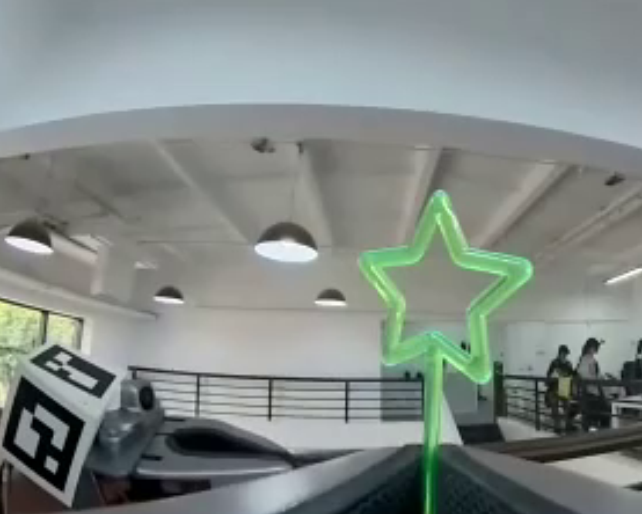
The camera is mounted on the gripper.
Which is further into the scene, the point at x=274, y=292 or the point at x=541, y=288? Answer: The point at x=274, y=292
Estimate the camera's range to the point at x=172, y=274. Report lengths in feet. Answer: Approximately 22.6 feet
checking depth order, the point at x=279, y=366 or the point at x=307, y=177 nearer the camera? Answer: The point at x=307, y=177
9 feet: is the point at x=293, y=15 farther than that from the camera? (yes/no) Answer: No
